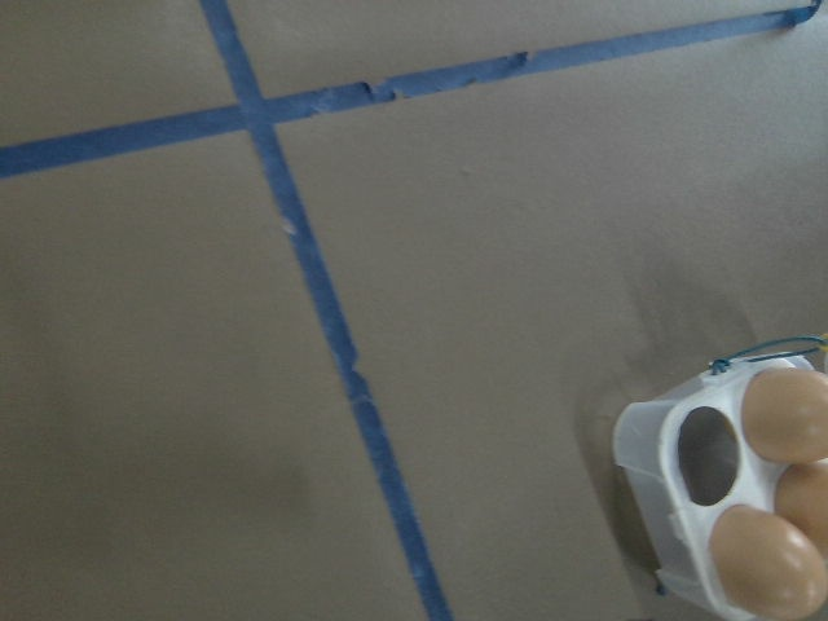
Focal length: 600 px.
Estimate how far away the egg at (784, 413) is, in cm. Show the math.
Physical span: about 4.1 cm
Edge pixels: (784, 369), (784, 462)
Apparent span = 462 - 369 = 93 px
Distance from the camera = focal length * physical span / apparent span = 600 * 4.1 / 93 = 26.5 cm
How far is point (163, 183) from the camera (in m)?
0.216
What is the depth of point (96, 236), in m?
0.206
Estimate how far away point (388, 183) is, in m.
0.249
